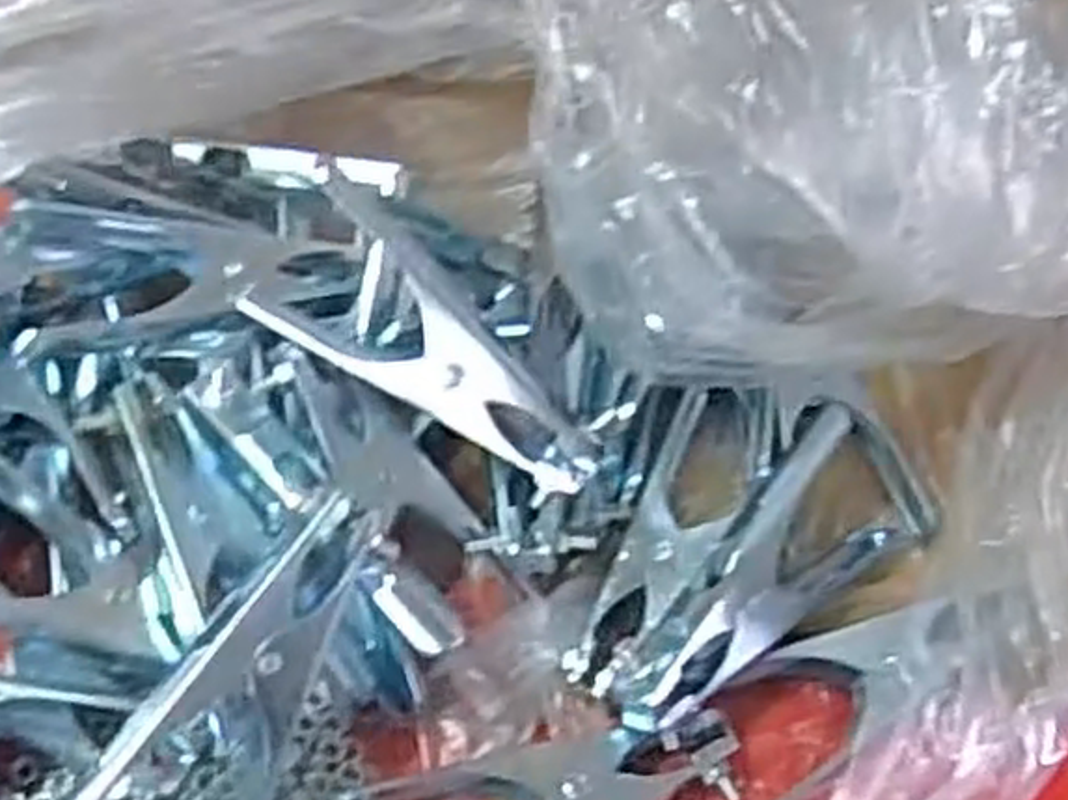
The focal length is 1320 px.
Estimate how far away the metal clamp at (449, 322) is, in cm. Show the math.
Opposite edges: (332, 170), (578, 492)
Physical size ≈ 13.9 cm
Size in pixels = √((578 - 332)² + (492 - 170)²) = 405 px
Depth = focal length × physical size / size in pixels = 1320 × 13.9 / 405 = 45.3 cm
